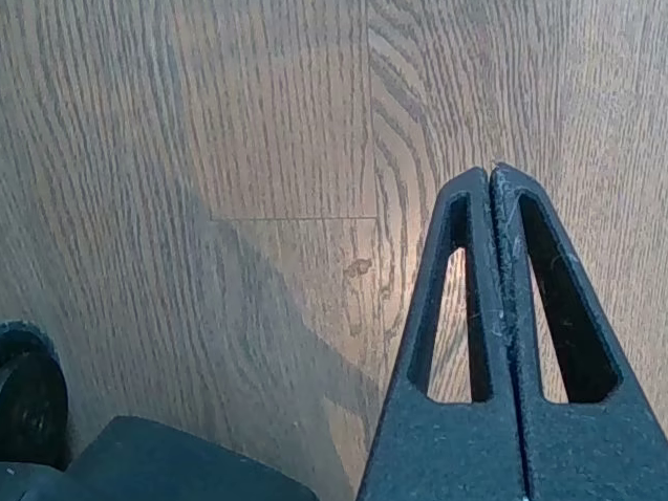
<question>closer to camera: the point at [358, 20] or the point at [310, 277]?</question>
<answer>The point at [358, 20] is closer.</answer>
<question>Distance of the point at [284, 176] from the lens?</question>
<answer>Maybe 47.1 centimeters.</answer>
<question>How far into the scene is the floor at [181, 47], counting from the camera?</question>
<answer>It's about 44.2 centimeters away.</answer>
<question>Give me the depth of the point at [117, 85].</question>
<answer>Roughly 46.0 centimeters from the viewpoint.</answer>
<question>What's the as-the-crow-flies distance from the point at [117, 85] to the point at [67, 387]?</question>
<answer>Roughly 25.9 centimeters in a straight line.</answer>
